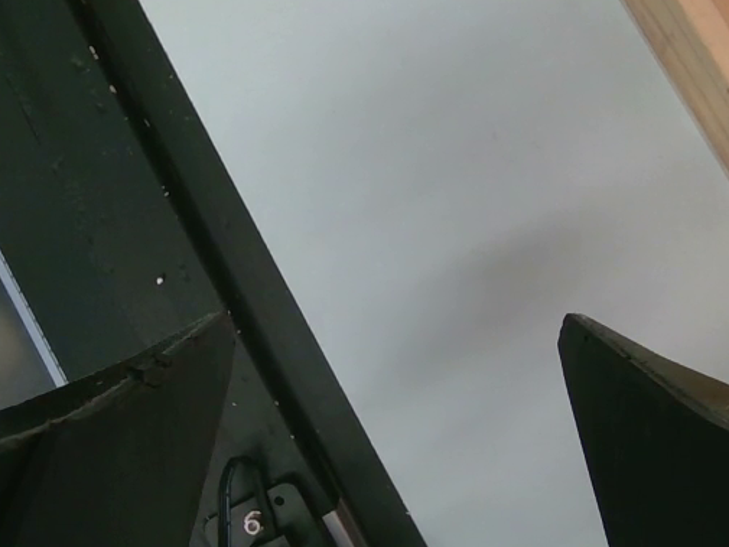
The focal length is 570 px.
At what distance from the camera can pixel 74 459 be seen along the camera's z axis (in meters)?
0.081

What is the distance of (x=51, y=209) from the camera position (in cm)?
38.5

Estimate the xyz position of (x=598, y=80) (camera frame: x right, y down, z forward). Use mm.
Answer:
(145, -120, 338)

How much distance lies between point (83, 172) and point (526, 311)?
30.3 centimetres

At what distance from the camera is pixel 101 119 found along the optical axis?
14.97 inches

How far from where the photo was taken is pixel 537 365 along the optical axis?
351 millimetres

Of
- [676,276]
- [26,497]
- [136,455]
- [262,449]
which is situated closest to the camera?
[26,497]

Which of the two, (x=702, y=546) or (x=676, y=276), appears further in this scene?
(x=676, y=276)

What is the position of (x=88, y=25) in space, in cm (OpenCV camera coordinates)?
(-18.5, -16.7, 38.4)

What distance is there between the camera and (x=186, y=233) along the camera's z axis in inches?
14.86

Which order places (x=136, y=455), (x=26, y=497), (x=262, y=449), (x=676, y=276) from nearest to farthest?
(x=26, y=497), (x=136, y=455), (x=676, y=276), (x=262, y=449)

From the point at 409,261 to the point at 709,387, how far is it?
0.271 meters

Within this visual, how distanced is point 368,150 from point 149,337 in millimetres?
189

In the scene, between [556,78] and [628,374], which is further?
[556,78]

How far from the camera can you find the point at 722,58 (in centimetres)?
28.1

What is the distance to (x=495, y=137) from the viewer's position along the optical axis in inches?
13.69

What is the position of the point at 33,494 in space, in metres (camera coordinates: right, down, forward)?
(-0.041, 0.027, 0.072)

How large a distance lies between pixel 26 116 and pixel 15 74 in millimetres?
29

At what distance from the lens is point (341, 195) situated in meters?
0.363

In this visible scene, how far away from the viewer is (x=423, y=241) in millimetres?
357

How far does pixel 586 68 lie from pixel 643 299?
148 mm

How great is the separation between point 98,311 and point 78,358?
35mm

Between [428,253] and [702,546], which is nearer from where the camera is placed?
[702,546]
